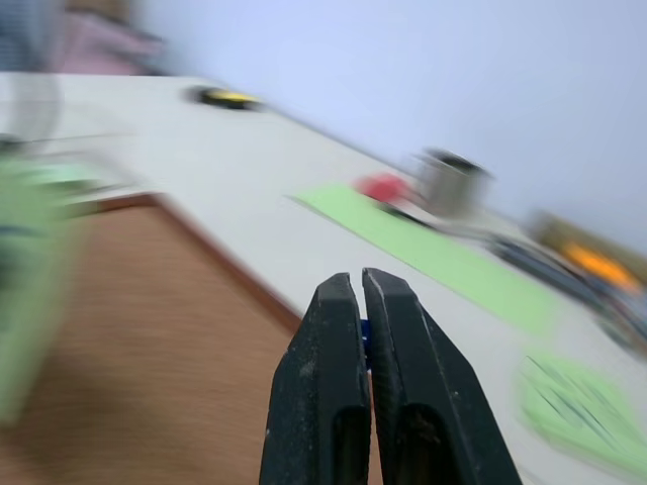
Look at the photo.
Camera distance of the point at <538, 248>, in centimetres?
53.4cm
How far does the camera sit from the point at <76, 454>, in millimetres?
168mm
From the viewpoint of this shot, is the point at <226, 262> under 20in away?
Yep
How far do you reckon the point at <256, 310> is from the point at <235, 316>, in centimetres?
1.6cm
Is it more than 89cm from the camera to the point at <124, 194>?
Nope
